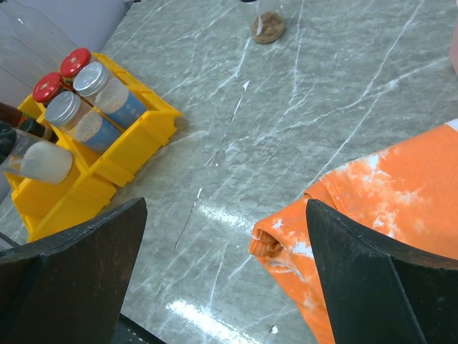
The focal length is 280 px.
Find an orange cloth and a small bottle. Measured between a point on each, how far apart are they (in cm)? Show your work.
Orange cloth: pixel (398, 190), depth ≈ 29.8 cm
Small bottle: pixel (94, 82), depth ≈ 41.8 cm
Difference across the image ≈ 41.4 cm
Depth difference = 41.8 - 29.8 = 12.0 cm
Straight-line distance = √(difference across the image² + depth difference²) = √(41.4² + 12.0²) = 43.1 cm
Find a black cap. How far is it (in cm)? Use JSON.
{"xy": [8, 135], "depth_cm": 37.6}
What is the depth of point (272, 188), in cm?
39.9
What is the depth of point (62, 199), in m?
0.437
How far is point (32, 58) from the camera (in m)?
0.553
